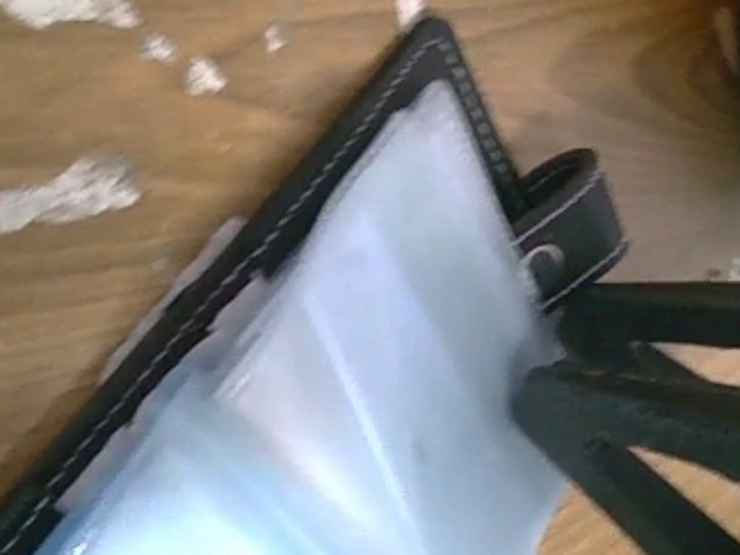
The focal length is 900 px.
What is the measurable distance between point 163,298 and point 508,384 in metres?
0.068

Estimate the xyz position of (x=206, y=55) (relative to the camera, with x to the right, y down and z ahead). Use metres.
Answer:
(-0.022, -0.030, 0.121)

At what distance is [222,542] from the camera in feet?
0.391

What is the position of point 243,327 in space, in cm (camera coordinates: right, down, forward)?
(-1.7, 0.7, 12.1)

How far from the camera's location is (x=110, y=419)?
0.111 m

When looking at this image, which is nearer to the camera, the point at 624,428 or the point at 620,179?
the point at 624,428

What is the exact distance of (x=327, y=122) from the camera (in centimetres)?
13.9

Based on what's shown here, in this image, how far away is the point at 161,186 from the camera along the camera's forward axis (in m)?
0.117

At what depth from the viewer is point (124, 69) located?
112 mm

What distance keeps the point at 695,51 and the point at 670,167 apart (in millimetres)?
31

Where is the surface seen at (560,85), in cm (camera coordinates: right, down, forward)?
(3.9, -3.9, 18.9)

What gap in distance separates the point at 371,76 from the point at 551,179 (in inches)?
1.80

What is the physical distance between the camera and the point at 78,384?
4.35 inches

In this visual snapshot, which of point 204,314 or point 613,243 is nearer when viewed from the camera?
point 204,314

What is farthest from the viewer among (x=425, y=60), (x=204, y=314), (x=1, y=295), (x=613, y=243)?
(x=613, y=243)

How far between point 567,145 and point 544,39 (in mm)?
23

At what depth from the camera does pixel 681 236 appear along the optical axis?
242mm

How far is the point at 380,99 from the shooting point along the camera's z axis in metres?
0.142

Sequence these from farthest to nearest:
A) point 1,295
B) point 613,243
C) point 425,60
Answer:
1. point 613,243
2. point 425,60
3. point 1,295

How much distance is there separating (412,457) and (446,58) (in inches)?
2.64

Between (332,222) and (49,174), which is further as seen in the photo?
(332,222)

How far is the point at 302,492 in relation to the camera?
5.00 inches
